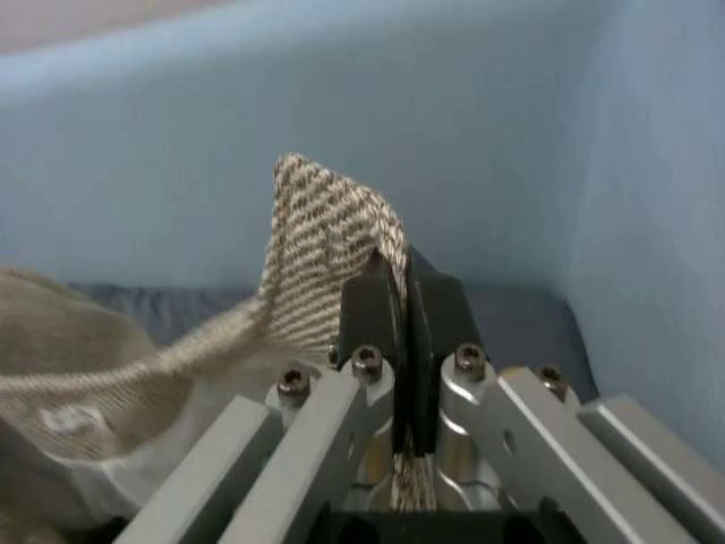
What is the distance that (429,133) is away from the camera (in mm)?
545

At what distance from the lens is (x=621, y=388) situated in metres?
0.439

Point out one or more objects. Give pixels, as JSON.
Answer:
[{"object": "knit fabric", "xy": [323, 243]}]

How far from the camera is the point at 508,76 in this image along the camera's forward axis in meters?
0.487

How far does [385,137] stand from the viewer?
1.840ft

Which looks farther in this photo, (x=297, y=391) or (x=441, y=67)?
(x=441, y=67)

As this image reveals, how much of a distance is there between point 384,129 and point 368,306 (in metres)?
0.480

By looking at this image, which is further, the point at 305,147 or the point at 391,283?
the point at 305,147

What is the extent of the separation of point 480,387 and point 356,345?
0.032 meters

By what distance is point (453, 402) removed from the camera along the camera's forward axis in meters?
0.088

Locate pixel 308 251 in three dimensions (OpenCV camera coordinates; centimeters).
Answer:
(-2.3, -0.8, 16.8)

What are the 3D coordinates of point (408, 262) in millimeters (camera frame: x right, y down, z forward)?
(17, -3, 126)

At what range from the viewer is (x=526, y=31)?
45.9 centimetres

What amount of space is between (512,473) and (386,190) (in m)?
0.546

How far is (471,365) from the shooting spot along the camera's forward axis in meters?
0.088

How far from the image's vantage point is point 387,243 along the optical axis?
0.447 ft

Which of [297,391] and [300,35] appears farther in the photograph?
[300,35]

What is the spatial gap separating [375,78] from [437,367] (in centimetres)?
48.7
